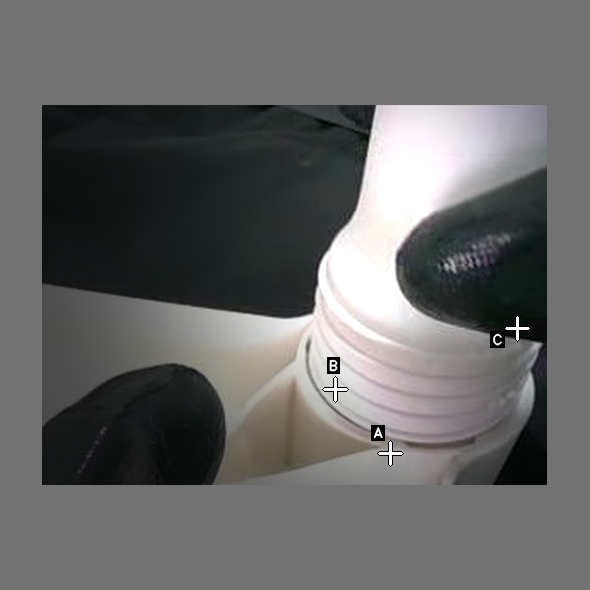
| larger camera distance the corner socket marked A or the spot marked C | corner socket marked A |
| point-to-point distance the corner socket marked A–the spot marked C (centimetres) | 7.3 |
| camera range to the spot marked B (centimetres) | 16.3 |
